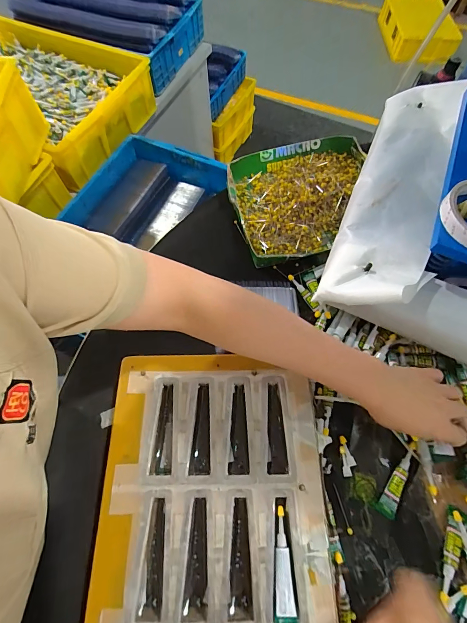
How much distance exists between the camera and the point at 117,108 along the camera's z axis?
0.715m

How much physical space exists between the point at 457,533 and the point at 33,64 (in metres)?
1.309

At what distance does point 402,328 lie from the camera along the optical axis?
1.397ft

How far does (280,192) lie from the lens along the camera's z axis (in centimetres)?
52.2

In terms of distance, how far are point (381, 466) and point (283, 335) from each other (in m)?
0.220

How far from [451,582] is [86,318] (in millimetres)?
435

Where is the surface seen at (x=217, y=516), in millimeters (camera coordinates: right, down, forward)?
(-16, 198, 358)

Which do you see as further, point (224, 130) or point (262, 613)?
point (224, 130)

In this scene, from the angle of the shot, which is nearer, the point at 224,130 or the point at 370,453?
the point at 370,453

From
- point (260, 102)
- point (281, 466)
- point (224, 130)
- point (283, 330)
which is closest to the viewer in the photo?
point (283, 330)

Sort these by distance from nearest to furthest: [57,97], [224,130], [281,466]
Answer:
[281,466] → [57,97] → [224,130]

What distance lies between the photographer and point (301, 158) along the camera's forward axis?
1.811 feet

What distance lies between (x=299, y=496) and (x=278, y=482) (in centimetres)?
2.4

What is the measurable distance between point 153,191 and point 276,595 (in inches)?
32.13

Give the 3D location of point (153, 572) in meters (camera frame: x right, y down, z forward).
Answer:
(-0.078, 0.246, 0.355)

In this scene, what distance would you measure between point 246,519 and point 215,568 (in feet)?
0.158

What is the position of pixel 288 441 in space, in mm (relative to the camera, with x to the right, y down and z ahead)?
(62, 137, 384)

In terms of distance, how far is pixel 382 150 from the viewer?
48.6cm

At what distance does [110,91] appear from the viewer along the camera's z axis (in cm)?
76.2

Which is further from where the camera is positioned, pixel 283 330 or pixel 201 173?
pixel 201 173

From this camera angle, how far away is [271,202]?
52.3 cm

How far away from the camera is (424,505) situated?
1.303 feet

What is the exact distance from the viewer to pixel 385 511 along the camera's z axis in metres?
0.392
